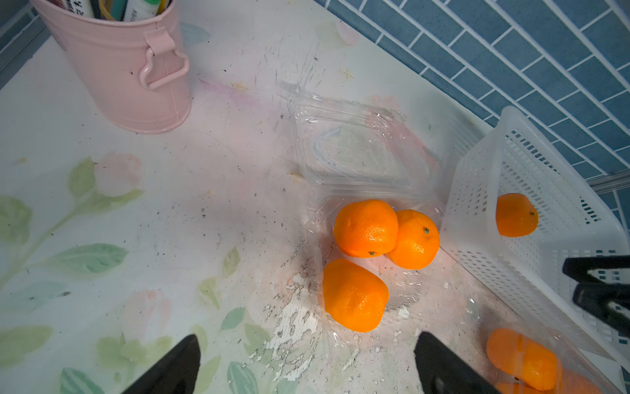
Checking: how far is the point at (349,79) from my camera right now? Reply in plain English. Roughly 39.1 centimeters from the viewpoint.
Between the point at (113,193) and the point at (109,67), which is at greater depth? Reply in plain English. I'd go with the point at (113,193).
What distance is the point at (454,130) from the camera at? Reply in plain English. Close to 47.7 centimeters.
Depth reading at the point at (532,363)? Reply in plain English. Approximately 28.6 centimeters.
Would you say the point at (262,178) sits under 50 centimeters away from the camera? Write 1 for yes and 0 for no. 1
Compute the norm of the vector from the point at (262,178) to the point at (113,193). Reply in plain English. Straight line: 14.9 centimeters.
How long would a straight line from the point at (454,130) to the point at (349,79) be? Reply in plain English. It's about 26.4 centimeters.
